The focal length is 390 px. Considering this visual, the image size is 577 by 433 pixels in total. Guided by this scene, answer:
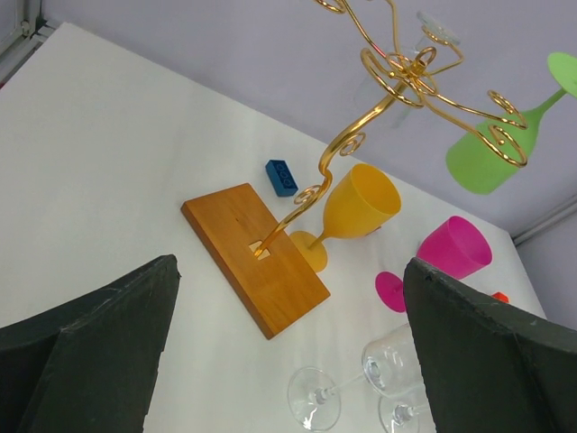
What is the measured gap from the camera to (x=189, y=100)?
26.80 inches

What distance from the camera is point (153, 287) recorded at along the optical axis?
0.402 ft

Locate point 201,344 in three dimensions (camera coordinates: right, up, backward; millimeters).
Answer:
(-99, -145, -441)

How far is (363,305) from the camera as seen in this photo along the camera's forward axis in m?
0.605

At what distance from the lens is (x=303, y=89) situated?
2.467 ft

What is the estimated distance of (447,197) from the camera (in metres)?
0.962

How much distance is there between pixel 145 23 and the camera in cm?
66.0

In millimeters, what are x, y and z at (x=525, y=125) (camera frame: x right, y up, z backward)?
(223, 86, -365)

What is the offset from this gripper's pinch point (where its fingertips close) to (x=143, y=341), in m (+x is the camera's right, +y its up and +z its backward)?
(-0.042, -0.018, 0.034)

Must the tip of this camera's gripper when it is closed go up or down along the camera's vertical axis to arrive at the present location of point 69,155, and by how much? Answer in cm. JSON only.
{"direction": "up", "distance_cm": 9.8}

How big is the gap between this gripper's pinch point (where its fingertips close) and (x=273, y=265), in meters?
0.390

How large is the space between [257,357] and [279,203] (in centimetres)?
26.1

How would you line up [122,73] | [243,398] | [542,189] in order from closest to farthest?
[243,398] < [122,73] < [542,189]

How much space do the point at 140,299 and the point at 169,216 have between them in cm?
42.4

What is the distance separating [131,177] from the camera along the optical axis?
52.5cm

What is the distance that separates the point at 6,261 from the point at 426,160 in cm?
78.8

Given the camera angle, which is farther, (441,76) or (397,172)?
(397,172)

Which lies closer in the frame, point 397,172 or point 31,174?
point 31,174

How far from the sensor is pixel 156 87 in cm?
65.8

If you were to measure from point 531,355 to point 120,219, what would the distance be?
1.579 feet

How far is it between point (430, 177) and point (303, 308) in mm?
550

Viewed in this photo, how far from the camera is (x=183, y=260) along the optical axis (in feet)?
1.611

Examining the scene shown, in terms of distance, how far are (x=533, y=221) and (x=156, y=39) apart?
39.23 inches

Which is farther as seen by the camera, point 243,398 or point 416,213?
point 416,213

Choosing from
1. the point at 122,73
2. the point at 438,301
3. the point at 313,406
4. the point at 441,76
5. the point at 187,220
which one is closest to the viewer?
the point at 438,301

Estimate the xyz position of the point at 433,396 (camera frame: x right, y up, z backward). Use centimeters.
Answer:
(4.3, -5.4, -11.6)

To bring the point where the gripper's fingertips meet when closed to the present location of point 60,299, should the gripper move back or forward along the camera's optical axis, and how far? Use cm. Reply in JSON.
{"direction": "forward", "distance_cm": 24.4}
